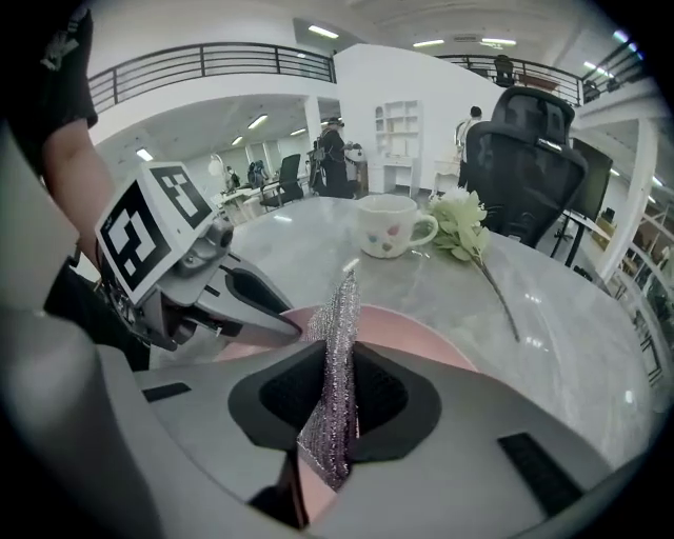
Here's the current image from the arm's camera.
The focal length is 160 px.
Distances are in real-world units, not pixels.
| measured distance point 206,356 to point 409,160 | 377.4 cm |
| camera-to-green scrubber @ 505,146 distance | No green scrubber in this image |
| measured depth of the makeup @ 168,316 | Not in view |
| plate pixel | 427,339 |
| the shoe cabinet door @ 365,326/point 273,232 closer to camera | Shoe cabinet door not found |
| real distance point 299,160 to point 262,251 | 227.8 cm |
